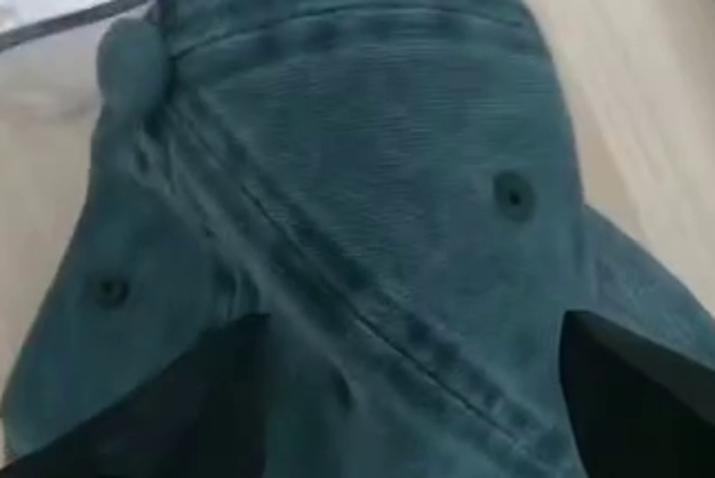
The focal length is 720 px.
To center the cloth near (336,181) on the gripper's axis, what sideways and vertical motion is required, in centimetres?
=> Left by 1.2 cm, up by 2.2 cm.
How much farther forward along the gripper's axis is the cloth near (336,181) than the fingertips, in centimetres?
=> 1.0 cm.
